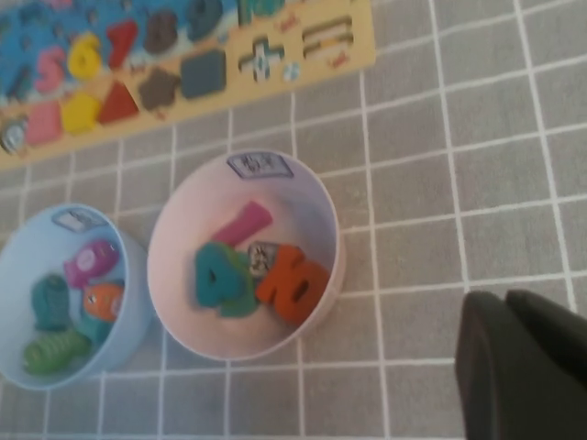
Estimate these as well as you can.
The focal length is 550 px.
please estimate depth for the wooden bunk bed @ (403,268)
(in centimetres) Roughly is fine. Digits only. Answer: wooden bunk bed not found
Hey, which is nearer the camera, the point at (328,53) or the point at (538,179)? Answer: point at (538,179)
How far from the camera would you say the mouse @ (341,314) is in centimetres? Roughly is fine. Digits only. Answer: not in this picture
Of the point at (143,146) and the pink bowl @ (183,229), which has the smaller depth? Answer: pink bowl @ (183,229)
